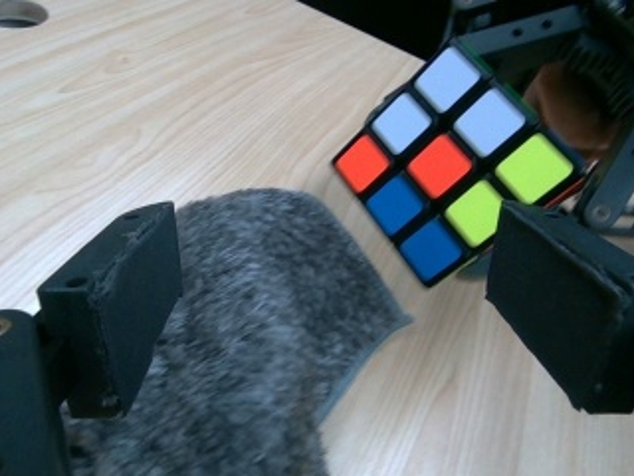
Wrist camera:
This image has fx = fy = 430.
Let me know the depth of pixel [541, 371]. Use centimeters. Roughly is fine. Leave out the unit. 23
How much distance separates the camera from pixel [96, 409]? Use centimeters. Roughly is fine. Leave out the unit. 7
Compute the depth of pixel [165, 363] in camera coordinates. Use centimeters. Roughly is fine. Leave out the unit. 13
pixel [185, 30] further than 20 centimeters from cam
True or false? true
